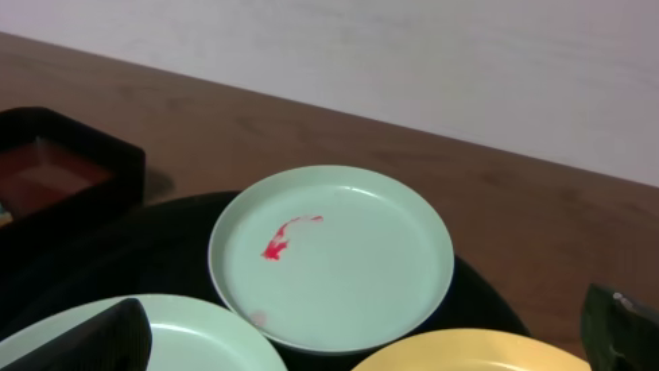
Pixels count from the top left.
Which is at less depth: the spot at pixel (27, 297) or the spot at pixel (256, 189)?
The spot at pixel (27, 297).
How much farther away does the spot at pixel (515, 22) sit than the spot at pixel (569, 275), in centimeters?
About 13.2 cm.
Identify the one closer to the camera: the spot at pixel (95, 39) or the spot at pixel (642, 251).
The spot at pixel (642, 251).
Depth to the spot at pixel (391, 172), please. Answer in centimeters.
About 50.8 cm.
